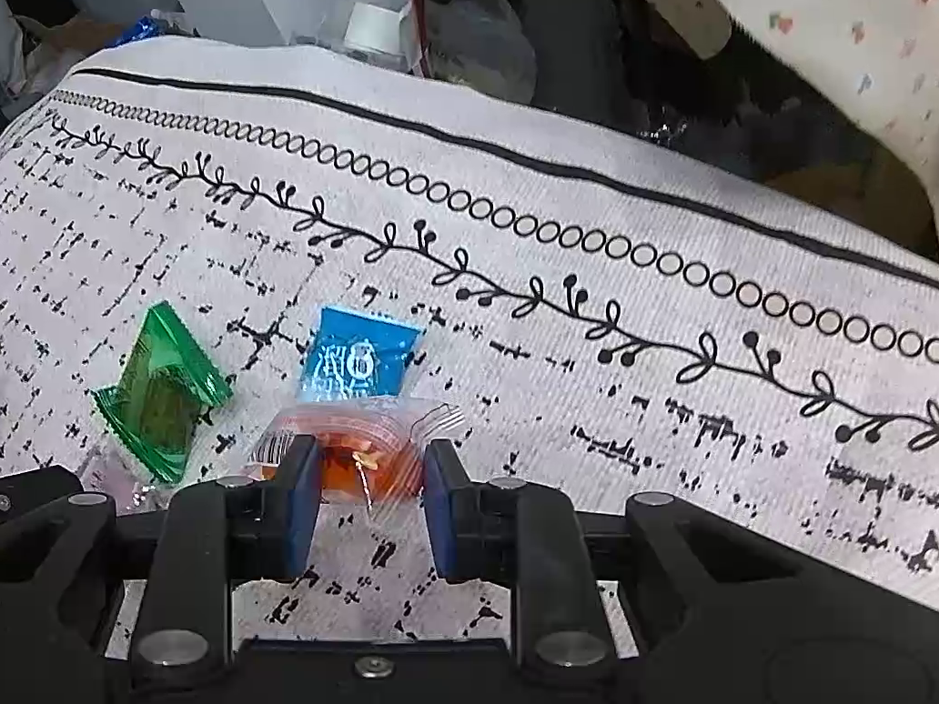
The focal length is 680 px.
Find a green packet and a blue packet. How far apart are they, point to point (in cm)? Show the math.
Green packet: pixel (170, 380), depth ≈ 24.7 cm
Blue packet: pixel (357, 356), depth ≈ 24.6 cm
Gap across the image ≈ 7.2 cm
Depth gap = 24.7 − 24.6 = 0.1 cm
Total distance = √(gap across the image² + depth gap²) = √(7.2² + 0.1²) = 7.2 cm
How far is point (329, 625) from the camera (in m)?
0.202
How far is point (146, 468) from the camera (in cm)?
26.1
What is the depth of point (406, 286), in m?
0.276
